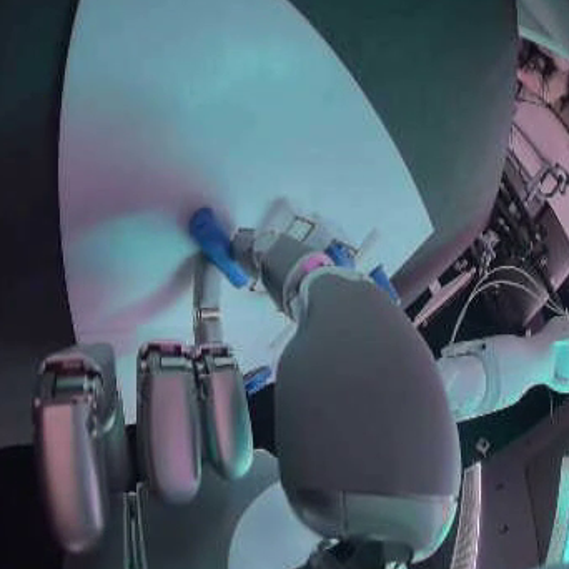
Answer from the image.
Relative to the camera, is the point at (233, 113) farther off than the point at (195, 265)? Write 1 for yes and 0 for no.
0

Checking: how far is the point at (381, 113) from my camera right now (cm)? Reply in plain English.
Looking through the camera, the point at (381, 113) is about 12.1 cm away.

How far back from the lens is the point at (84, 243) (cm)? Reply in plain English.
Seen from the camera, the point at (84, 243) lies at a depth of 7.6 cm.

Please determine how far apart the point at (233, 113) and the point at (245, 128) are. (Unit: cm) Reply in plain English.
The 3D distance between the point at (233, 113) and the point at (245, 128) comes to 0.9 cm.

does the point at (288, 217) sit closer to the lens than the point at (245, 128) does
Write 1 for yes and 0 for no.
0

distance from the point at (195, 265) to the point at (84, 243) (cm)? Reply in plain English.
A straight line from the point at (195, 265) to the point at (84, 243) would be 6.6 cm long.

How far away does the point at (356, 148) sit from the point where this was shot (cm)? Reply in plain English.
Seen from the camera, the point at (356, 148) lies at a depth of 13.2 cm.

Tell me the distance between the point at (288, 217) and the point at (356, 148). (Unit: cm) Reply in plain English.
The distance separating the point at (288, 217) and the point at (356, 148) is roughly 5.8 cm.

